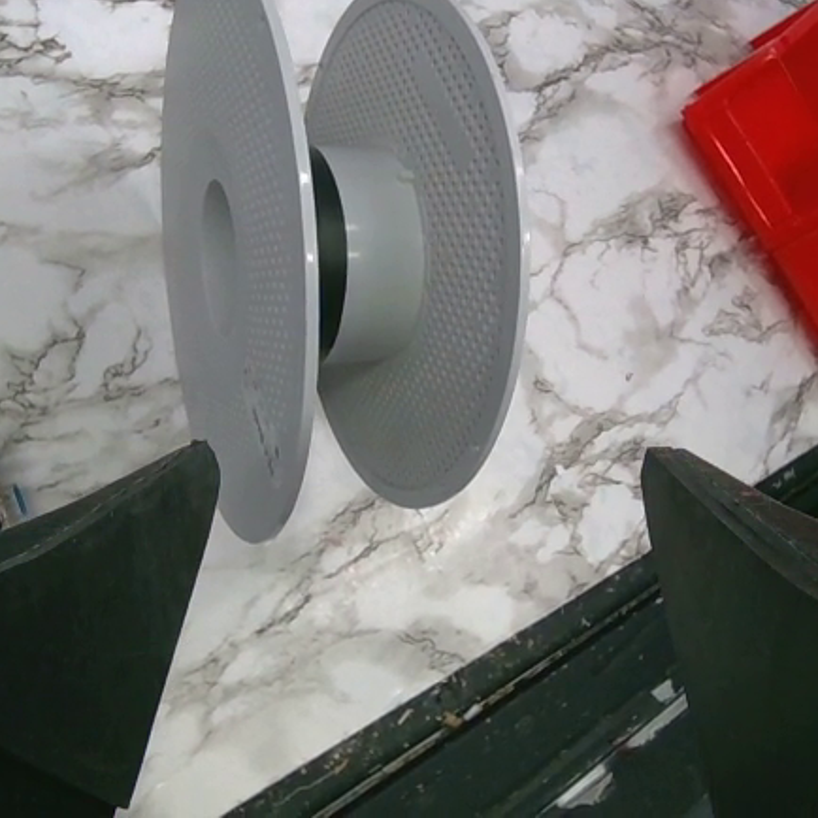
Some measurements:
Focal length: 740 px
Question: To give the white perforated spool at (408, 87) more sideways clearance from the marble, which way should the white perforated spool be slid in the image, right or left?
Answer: Right.

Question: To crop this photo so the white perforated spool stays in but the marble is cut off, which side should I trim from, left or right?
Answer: Left.

